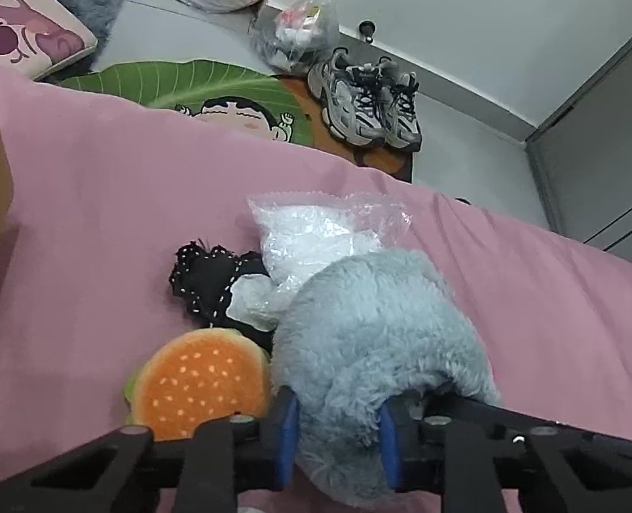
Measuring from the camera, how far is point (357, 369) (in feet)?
0.44

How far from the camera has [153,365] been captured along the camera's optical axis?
0.535ft

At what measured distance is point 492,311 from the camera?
0.919 feet

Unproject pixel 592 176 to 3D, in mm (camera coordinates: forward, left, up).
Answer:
(1155, -743, 227)

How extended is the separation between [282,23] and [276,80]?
0.14 metres

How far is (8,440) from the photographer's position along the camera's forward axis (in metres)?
0.14

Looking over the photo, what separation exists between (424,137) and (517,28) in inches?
15.88

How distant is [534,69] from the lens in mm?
1197

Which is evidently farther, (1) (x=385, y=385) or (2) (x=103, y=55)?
(2) (x=103, y=55)

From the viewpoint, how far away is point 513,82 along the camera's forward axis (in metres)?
1.25

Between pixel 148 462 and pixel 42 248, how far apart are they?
0.449 ft

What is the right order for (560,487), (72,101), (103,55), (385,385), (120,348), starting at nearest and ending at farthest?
(560,487) → (385,385) → (120,348) → (72,101) → (103,55)

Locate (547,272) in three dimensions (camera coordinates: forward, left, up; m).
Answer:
(0.320, -0.164, -0.010)

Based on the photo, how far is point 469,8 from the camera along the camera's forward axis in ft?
3.49

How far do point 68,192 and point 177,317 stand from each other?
0.258 ft

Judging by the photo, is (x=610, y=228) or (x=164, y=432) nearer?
(x=164, y=432)

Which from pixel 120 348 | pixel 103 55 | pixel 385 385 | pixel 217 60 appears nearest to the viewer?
pixel 385 385

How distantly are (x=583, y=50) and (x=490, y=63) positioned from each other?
281 mm

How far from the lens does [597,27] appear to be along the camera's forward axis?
1.05 metres

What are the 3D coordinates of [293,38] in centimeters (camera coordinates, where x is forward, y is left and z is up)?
(98.7, 5.2, 47.6)

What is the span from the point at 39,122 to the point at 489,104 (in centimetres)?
131.9

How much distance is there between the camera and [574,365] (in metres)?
0.28

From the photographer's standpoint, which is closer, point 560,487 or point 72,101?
point 560,487
